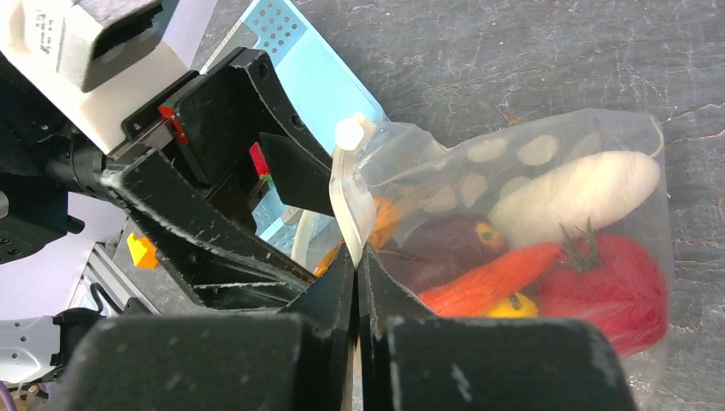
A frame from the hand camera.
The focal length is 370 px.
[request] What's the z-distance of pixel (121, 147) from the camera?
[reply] about 15.0 centimeters
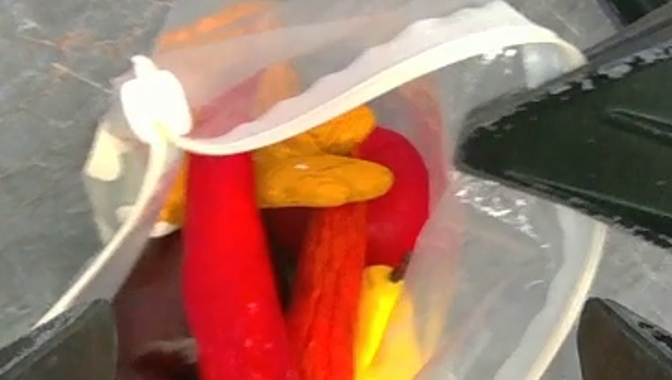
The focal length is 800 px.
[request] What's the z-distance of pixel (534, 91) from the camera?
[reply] about 18.3 centimeters
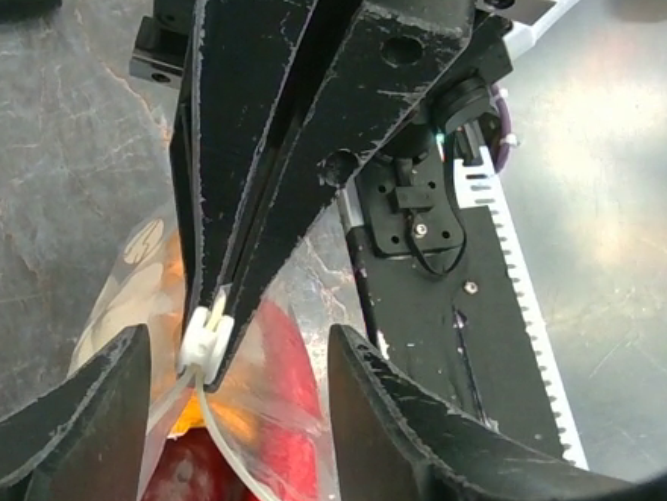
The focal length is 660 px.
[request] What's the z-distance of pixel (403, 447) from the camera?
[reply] about 8.2 centimeters
